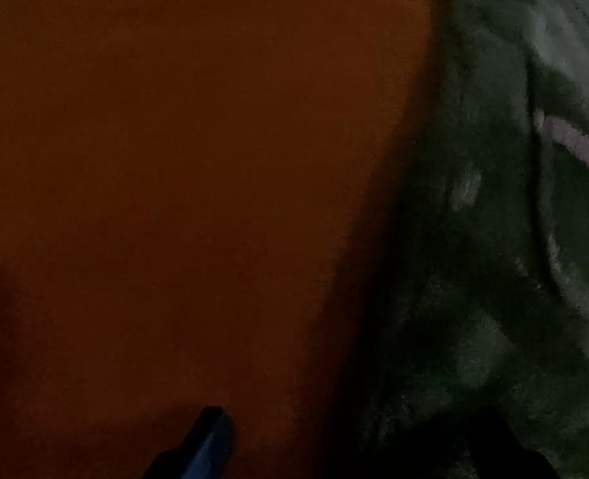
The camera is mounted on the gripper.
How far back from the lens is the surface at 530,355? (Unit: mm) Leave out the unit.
115

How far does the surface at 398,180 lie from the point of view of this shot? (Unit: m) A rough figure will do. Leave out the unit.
0.16

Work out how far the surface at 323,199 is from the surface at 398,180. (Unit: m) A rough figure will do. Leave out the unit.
0.03

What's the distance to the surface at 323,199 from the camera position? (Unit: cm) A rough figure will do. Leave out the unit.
16

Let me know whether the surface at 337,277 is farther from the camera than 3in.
yes

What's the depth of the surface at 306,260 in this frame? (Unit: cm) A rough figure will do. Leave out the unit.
15

